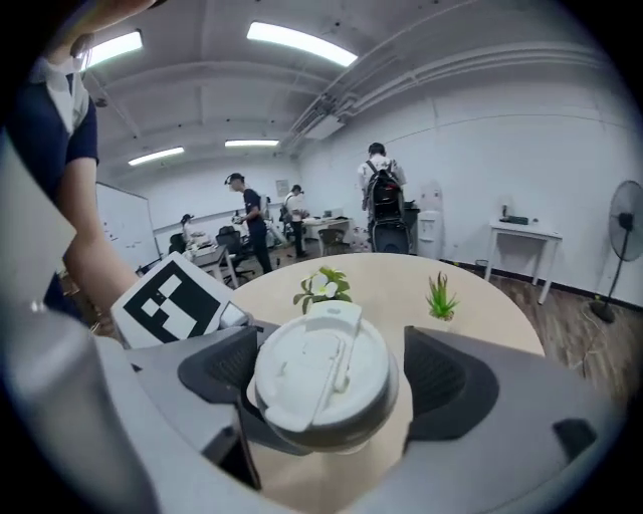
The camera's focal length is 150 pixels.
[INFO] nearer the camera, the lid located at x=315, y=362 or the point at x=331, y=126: The lid located at x=315, y=362
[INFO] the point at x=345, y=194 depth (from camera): 3.40 m
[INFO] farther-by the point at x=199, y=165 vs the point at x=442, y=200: 1.22 m
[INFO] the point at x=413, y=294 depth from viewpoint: 0.41 m
